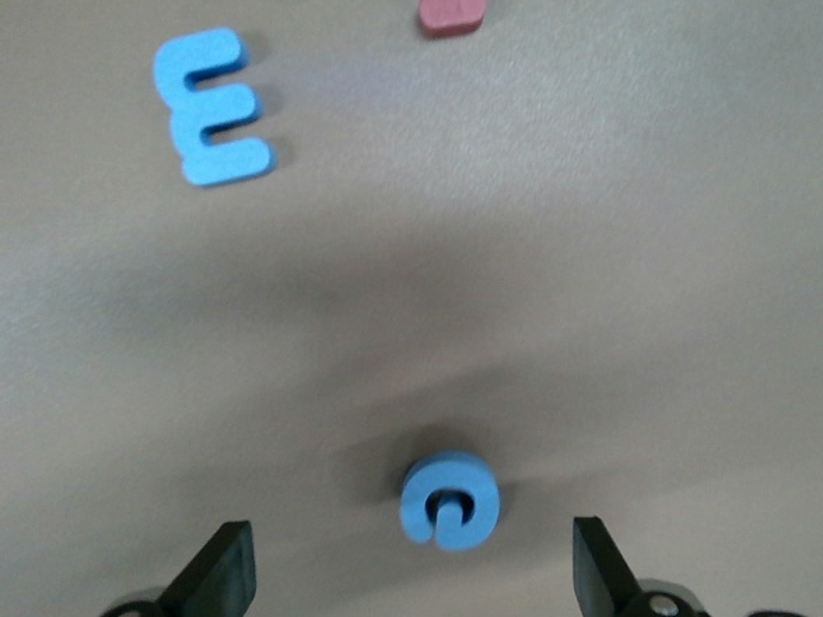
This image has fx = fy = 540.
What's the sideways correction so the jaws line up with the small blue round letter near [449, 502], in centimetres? right by 1
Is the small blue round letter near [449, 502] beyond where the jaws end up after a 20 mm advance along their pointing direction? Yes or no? no
